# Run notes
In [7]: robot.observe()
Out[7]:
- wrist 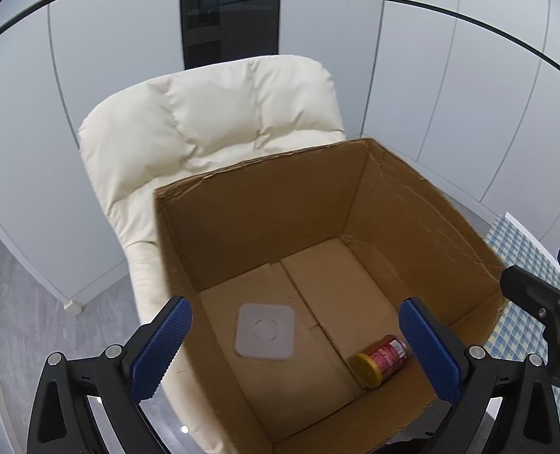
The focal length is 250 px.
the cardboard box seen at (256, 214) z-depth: 319 mm
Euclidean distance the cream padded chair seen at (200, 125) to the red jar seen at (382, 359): 460 mm
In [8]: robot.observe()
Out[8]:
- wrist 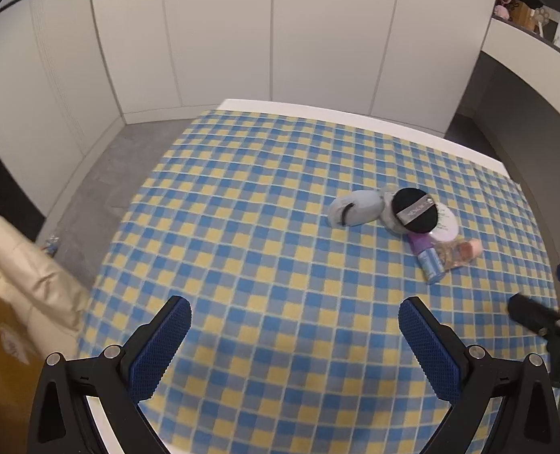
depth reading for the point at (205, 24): 737 mm
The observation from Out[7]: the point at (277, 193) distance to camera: 311 mm
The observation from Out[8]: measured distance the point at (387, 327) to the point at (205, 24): 1155 mm
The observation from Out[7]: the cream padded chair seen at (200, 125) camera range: 396 mm
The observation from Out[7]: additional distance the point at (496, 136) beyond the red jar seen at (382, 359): 560 mm
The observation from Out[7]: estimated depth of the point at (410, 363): 267 mm
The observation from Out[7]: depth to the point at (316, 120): 464 mm
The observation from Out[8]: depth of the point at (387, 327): 181 mm
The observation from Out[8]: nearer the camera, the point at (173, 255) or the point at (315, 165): the point at (173, 255)
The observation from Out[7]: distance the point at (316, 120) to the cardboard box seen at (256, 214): 266 mm
